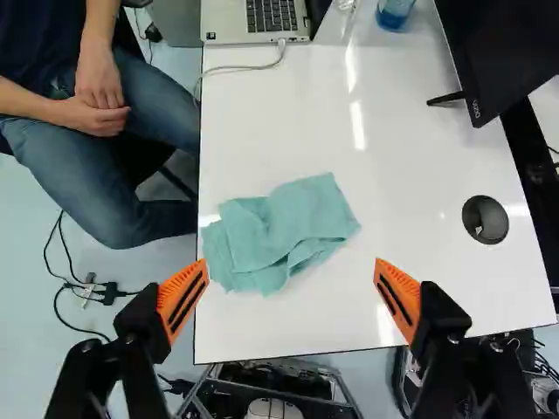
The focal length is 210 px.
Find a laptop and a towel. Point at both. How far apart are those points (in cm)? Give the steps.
Laptop: pixel (228, 21), depth ≈ 42.2 cm
Towel: pixel (265, 239), depth ≈ 31.6 cm
Difference in the image plane ≈ 44.7 cm
Depth difference = 42.2 − 31.6 = 10.6 cm
Distance = √(difference in the image plane² + depth difference²) = √(44.7² + 10.6²) = 45.9 cm
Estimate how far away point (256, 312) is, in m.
0.32
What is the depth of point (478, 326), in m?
0.33
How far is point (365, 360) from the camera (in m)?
0.99
